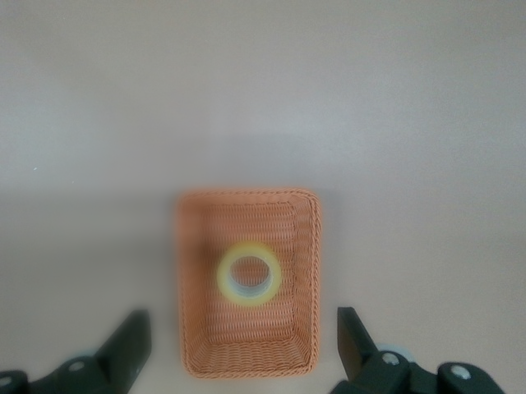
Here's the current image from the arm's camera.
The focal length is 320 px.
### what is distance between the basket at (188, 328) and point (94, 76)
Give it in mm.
477 millimetres

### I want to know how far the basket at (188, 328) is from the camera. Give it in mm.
557 millimetres

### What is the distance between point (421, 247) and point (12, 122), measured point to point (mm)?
787 millimetres

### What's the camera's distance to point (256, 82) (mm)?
568 millimetres

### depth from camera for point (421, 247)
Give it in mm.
607 millimetres

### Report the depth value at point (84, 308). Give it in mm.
599 millimetres

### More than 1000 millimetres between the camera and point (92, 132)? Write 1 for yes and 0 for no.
0

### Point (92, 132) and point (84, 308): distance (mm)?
332 millimetres

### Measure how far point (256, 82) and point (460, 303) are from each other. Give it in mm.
579 millimetres

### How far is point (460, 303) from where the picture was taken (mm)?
620 millimetres

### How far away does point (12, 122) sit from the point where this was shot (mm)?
565 millimetres

